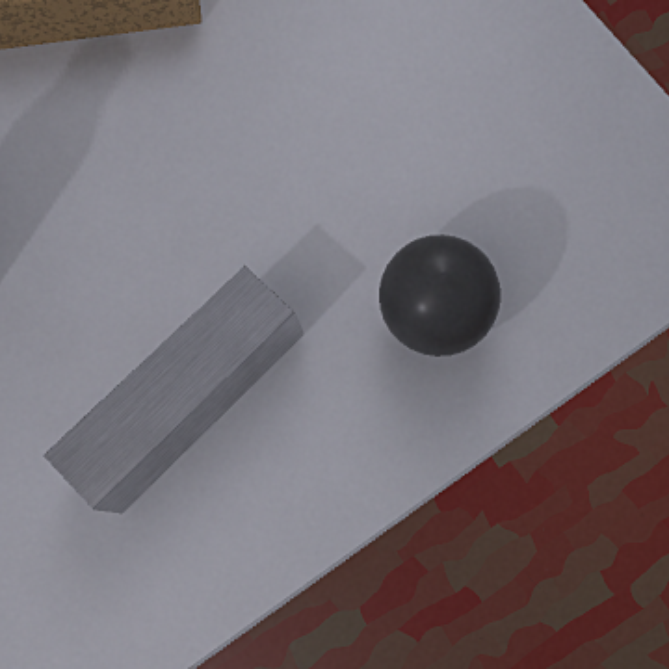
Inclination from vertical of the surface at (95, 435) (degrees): 90 degrees
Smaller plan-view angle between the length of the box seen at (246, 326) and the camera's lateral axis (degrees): 45 degrees
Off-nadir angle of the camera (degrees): 16 degrees
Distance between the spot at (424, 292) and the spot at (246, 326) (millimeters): 101mm
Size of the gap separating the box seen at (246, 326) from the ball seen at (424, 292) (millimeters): 47mm
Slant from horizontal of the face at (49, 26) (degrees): 90 degrees
